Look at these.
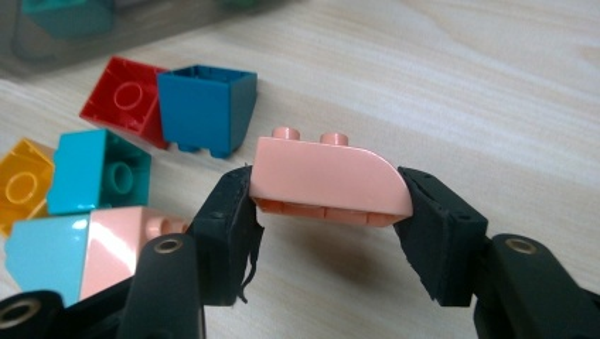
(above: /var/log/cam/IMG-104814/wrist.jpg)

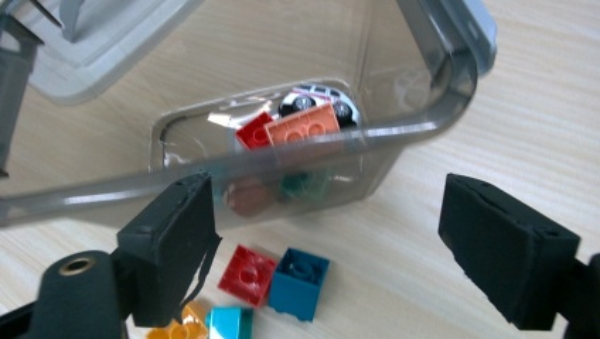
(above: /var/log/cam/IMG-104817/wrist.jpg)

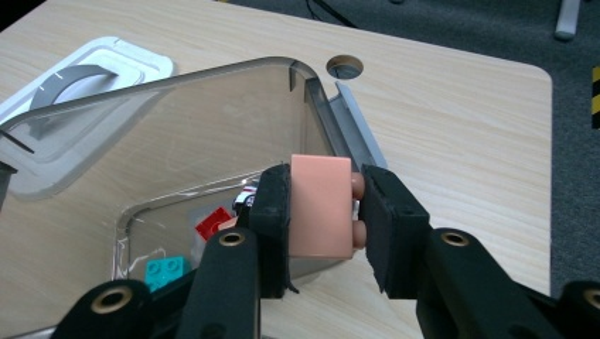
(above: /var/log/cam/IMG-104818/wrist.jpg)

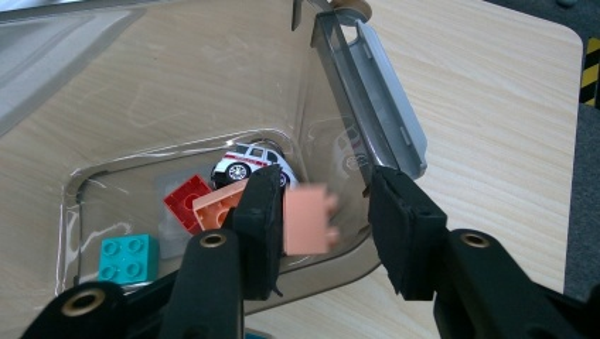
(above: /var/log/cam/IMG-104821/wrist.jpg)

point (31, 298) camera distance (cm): 22.0
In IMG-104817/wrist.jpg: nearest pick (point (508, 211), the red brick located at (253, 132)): point (508, 211)
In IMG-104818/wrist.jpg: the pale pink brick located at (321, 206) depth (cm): 9.8
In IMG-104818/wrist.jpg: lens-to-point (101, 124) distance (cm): 24.0
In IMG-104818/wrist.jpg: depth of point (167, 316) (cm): 6.3
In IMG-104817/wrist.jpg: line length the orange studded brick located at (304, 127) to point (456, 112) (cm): 11.2
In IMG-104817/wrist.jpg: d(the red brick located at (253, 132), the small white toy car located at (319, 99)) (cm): 6.1
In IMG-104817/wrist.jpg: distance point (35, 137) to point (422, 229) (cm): 36.9
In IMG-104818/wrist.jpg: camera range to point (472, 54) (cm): 41.4
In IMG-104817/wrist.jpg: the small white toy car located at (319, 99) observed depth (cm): 23.1
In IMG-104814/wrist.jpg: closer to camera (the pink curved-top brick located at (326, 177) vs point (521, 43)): pink curved-top brick located at (326, 177)
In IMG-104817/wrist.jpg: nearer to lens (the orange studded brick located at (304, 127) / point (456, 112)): point (456, 112)
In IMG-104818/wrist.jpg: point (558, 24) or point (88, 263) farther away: point (558, 24)
